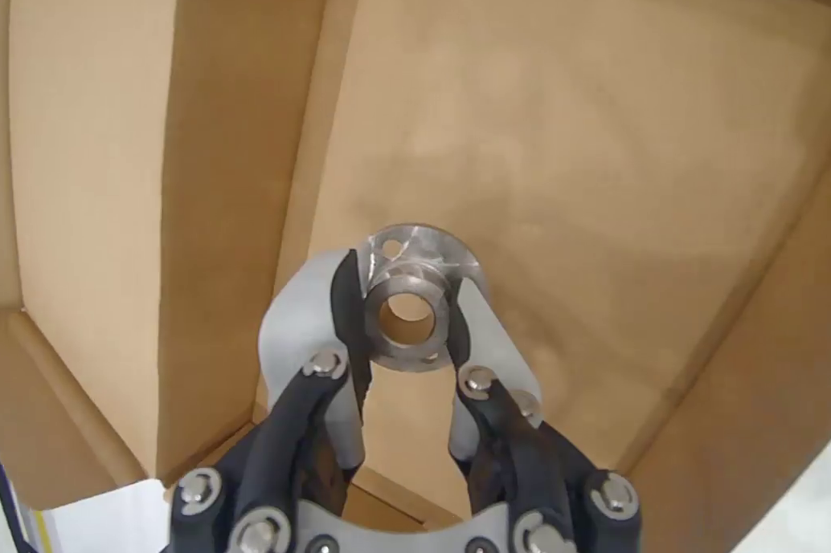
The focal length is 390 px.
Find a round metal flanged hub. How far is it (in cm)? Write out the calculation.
Location: (416, 262)
Opposite edges: (417, 223), (432, 369)
Apparent size = sqrt((432 - 417)^2 + (369 - 223)^2) = 147 px
Physical size: about 5.2 cm
Depth = focal length * physical size / apparent size = 390 * 5.2 / 147 = 13.8 cm
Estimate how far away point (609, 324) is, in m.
0.15
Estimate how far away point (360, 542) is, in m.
0.06
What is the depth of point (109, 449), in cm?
18.6
